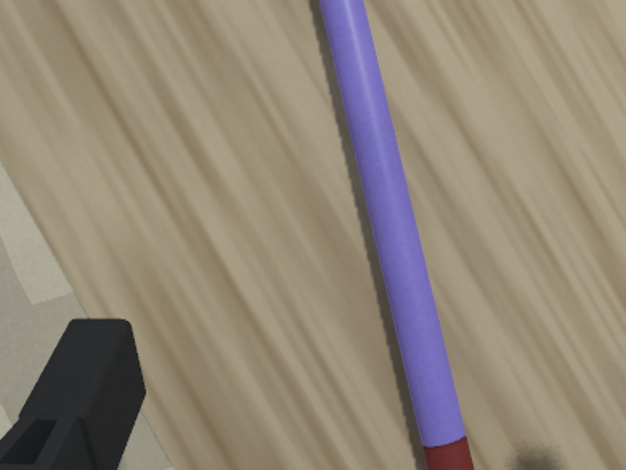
Before approaching the spot at pixel (488, 7), the arm must first move 19 millimeters to the right and 29 millimeters up.
In the left-right direction, the pen at (392, 217) is displaced from the claw by 4 millimeters to the left.
Ignoring sideways offset, the spot at pixel (488, 7) is ahead of the fingertips along the gripper's axis by 88 millimeters.
The fingertips would draw level with the pen at (392, 217) after a forward move of 45 millimeters.
